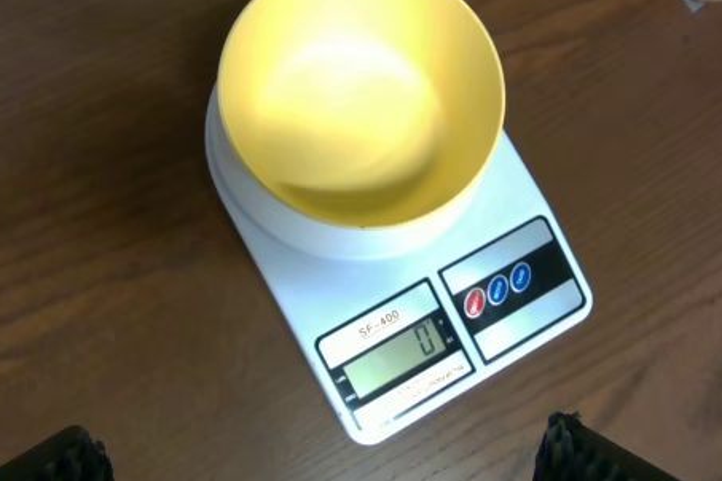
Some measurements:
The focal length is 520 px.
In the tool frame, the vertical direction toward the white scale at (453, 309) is down.
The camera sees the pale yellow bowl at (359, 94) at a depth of 25 cm.
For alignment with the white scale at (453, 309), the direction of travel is right.
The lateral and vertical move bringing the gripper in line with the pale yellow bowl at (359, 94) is 2 cm right and 4 cm up.
